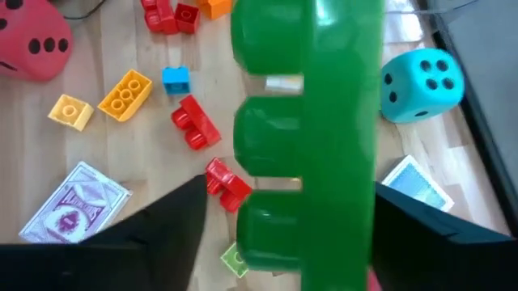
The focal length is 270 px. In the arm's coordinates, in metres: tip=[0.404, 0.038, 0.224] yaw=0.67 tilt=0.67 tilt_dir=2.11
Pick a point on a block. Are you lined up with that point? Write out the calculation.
Block: pixel (312, 138)
Spot straight below the gripper: (283, 188)
Error right in the picture ≈ -0.002 m
Error up in the picture ≈ 0.005 m
Picture right, in the arm's axes = (cos(yaw), sin(yaw)) = (cos(0.67), sin(0.67)) = (0.784, 0.621)
Picture up, in the arm's axes = (-sin(yaw), cos(yaw)) = (-0.621, 0.784)
Move = error right · picture right + error up · picture up = -0.002 · (0.784, 0.621) + 0.005 · (-0.621, 0.784) = (-0.005, 0.003) m
Target = tip + move = (0.404, 0.038) + (-0.005, 0.003) = (0.399, 0.041) m
Distance to move = √((-0.005)² + 0.003²) = 0.006 m
Lined up (within 0.02 m)? 0.006 < 0.02, so yes
